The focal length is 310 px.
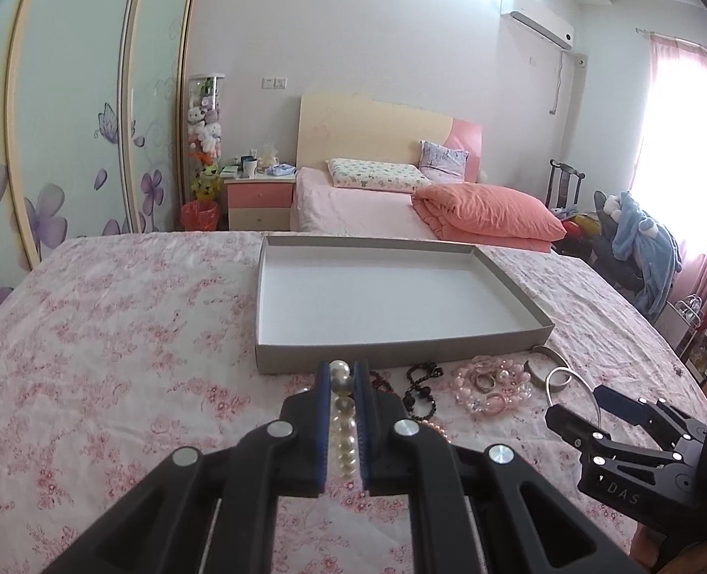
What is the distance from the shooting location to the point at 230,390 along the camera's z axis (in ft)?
0.735

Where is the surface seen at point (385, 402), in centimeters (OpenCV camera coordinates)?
(1.0, 3.4, 8.5)

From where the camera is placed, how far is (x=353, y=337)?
11.78 inches

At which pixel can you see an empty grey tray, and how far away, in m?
[393, 350], 0.255 m

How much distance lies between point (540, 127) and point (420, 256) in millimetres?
2966

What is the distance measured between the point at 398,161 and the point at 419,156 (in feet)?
0.574

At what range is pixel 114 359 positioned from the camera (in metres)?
0.218

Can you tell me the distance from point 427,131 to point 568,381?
229.4 centimetres

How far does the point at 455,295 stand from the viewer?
0.390m

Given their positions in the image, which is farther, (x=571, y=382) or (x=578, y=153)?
(x=578, y=153)

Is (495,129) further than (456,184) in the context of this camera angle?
Yes

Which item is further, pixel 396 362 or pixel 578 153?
pixel 578 153

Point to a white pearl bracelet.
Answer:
(342,433)

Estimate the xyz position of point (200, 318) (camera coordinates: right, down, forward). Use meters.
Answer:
(-0.157, 0.032, 0.288)

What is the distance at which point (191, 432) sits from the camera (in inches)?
7.25

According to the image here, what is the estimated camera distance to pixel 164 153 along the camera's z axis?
1.565 meters

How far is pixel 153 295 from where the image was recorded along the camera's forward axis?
1.005ft

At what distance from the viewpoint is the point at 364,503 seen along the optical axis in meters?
0.163

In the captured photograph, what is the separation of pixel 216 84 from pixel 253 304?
2.007 meters
